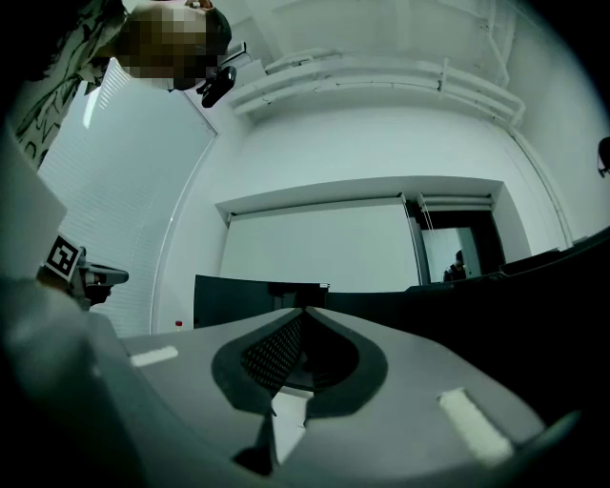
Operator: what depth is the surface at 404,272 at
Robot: 25.4 inches
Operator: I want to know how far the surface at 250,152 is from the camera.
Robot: 44.8 inches
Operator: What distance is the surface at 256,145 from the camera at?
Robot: 45.7 inches
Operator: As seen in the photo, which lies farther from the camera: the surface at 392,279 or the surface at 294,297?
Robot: the surface at 392,279
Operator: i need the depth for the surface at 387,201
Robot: 31.4 inches
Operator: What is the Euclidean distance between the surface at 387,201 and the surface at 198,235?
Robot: 49.2 inches
